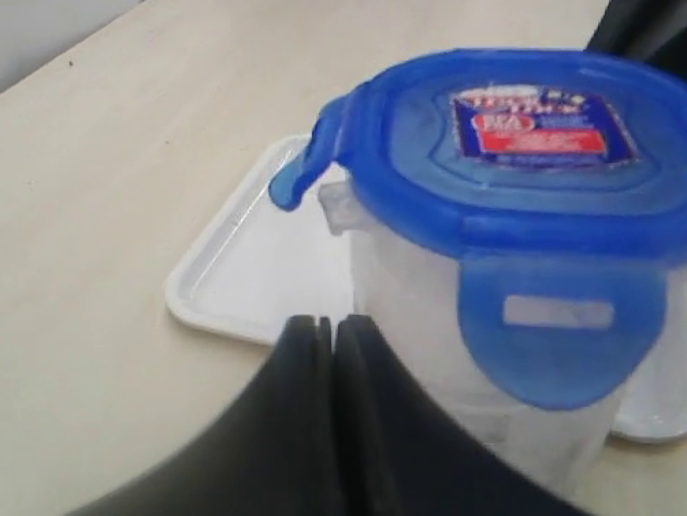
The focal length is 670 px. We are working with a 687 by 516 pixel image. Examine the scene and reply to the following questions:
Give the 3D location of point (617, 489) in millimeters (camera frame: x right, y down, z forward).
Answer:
(106, 89, 269)

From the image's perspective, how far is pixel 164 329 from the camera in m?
0.33

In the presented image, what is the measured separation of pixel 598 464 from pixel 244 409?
22.9 centimetres

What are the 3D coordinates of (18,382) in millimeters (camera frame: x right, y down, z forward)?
(-144, 55, 304)

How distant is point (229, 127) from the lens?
481 millimetres

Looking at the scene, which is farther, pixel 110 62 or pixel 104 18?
pixel 104 18

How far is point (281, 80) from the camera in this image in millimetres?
543

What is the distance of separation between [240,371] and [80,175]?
20.2 centimetres

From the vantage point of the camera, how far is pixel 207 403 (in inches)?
11.64

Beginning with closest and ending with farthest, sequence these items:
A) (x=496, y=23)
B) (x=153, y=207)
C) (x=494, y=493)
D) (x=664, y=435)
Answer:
1. (x=494, y=493)
2. (x=664, y=435)
3. (x=153, y=207)
4. (x=496, y=23)

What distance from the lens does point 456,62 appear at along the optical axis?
0.532 ft

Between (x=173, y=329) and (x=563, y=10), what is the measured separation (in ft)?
1.77

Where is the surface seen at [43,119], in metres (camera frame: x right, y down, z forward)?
(-0.218, -0.101, 0.487)

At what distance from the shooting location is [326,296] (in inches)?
13.65

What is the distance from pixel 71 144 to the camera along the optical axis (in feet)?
1.51

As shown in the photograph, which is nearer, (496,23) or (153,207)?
(153,207)

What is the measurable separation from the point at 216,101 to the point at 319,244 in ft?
0.64

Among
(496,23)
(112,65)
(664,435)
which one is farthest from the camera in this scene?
(496,23)

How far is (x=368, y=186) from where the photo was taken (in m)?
0.13

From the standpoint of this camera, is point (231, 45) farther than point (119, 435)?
Yes

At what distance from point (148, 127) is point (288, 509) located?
45.3 centimetres

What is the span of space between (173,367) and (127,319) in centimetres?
4.1

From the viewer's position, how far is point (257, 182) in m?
0.42
